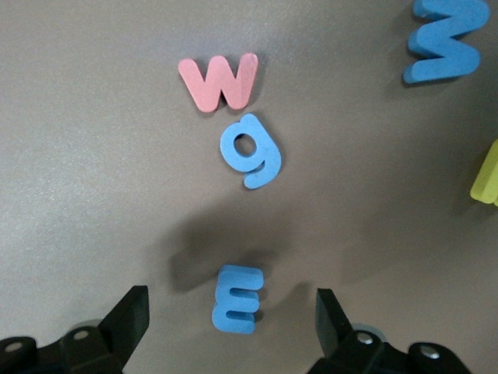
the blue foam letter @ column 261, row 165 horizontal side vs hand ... Right
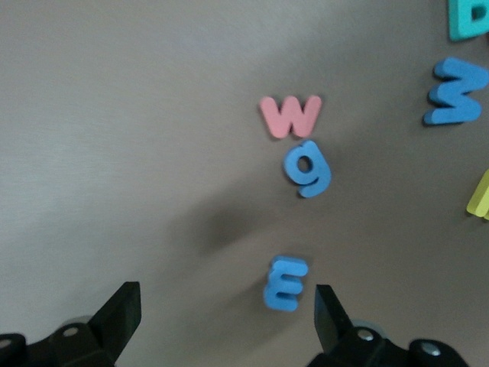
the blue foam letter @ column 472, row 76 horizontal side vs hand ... Right
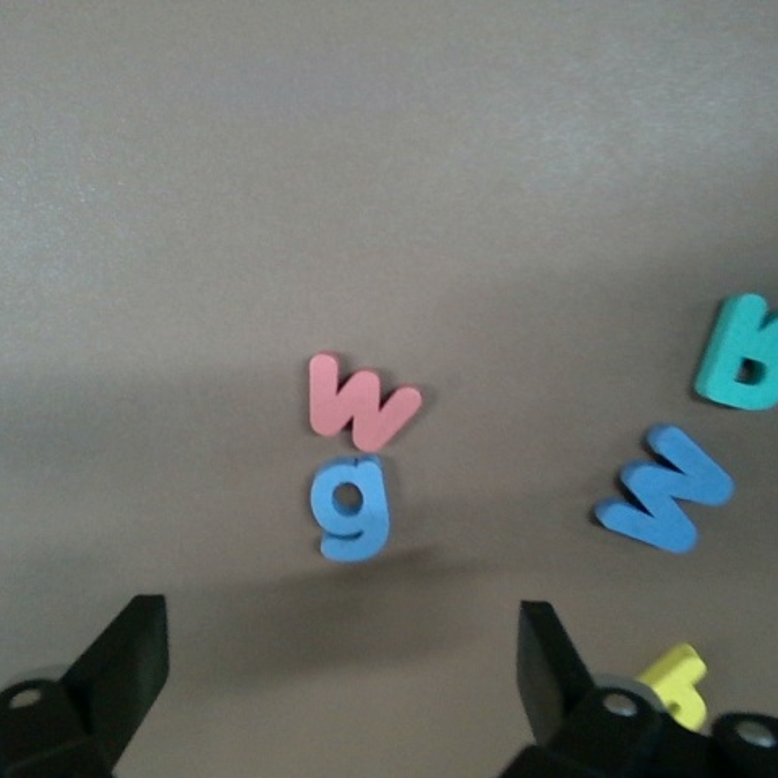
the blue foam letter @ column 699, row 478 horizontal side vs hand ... Right
